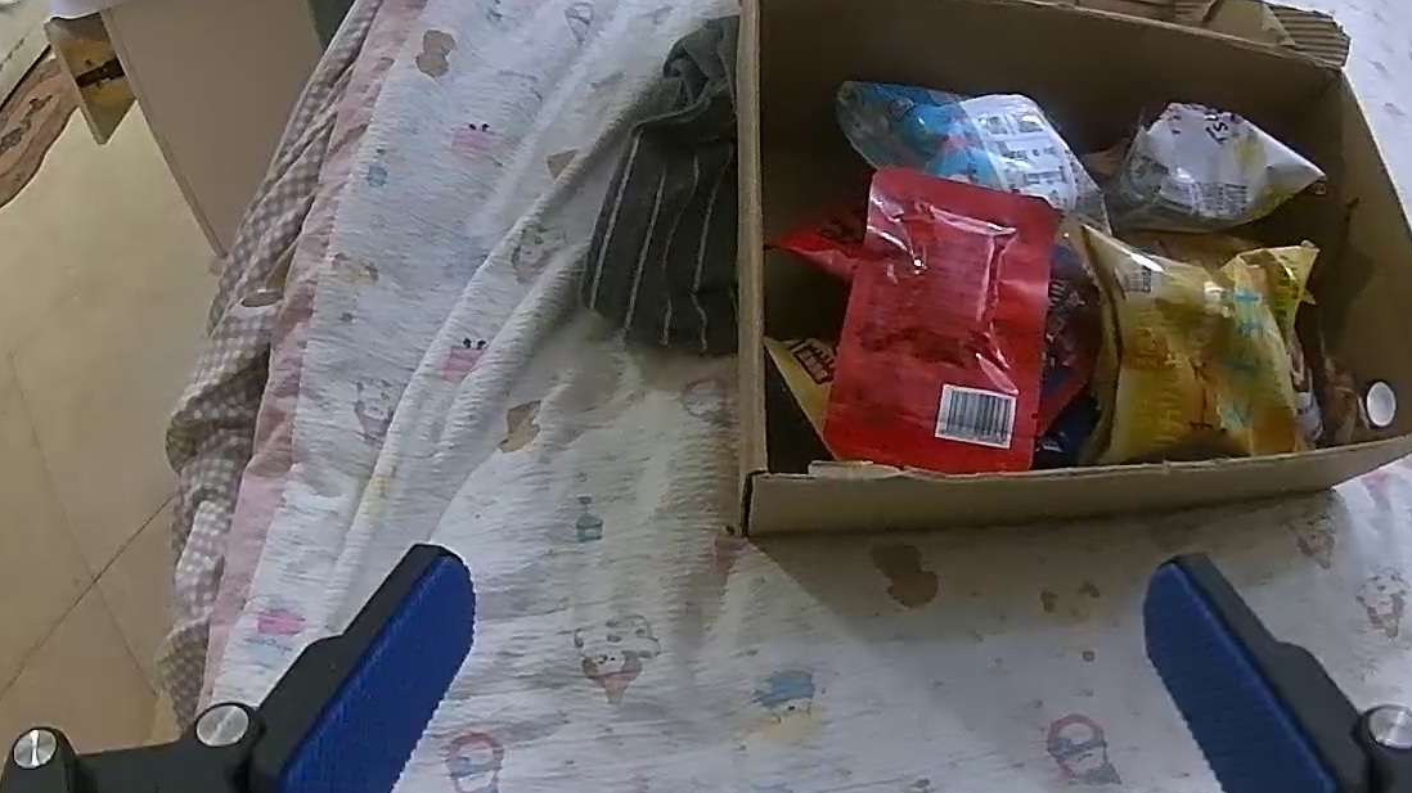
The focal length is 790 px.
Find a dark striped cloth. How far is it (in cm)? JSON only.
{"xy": [661, 256], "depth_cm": 32.0}
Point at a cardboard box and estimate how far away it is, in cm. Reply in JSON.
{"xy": [1105, 48], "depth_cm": 29.8}
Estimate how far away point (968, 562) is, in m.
0.278
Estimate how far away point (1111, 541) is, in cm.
28.5
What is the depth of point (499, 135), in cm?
36.8
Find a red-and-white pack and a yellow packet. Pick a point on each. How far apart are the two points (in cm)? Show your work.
Red-and-white pack: pixel (940, 355), depth: about 23.9 cm
Yellow packet: pixel (1197, 343), depth: about 23.5 cm
Gap across the image: about 8.6 cm
Depth gap = 23.9 - 23.5 = 0.4 cm
Distance = sqrt(gap across the image^2 + depth gap^2) = sqrt(8.6^2 + 0.4^2) = 8.6 cm
